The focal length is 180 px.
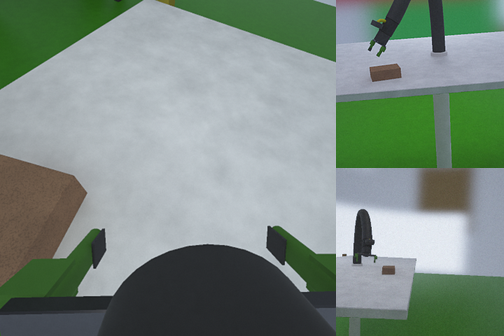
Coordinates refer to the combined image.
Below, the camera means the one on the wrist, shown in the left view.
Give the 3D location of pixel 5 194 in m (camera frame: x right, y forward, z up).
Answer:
(-0.128, 0.149, -0.021)

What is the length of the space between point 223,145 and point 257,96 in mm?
128

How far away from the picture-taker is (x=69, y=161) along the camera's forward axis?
0.215 metres

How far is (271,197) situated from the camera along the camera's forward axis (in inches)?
8.45

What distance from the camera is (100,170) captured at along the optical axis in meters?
0.213

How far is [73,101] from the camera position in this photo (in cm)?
26.2

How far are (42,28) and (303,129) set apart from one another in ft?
8.028

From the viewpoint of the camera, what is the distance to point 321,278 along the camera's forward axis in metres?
0.072

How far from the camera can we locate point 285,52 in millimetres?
386

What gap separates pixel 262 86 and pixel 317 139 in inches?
4.90

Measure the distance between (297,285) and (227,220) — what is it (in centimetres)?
8.3

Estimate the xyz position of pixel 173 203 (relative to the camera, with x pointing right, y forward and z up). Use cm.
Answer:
(0.6, 20.0, -3.9)

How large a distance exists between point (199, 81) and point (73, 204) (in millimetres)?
266

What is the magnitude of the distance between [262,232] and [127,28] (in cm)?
43.0

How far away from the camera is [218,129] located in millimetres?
260

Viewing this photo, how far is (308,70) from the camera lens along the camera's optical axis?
14.11 inches

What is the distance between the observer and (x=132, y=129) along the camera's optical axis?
0.246m

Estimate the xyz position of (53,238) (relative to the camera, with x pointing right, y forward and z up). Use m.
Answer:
(-0.097, 0.158, -0.060)

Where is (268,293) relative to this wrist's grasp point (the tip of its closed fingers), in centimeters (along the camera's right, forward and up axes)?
(0.8, -7.6, 1.8)
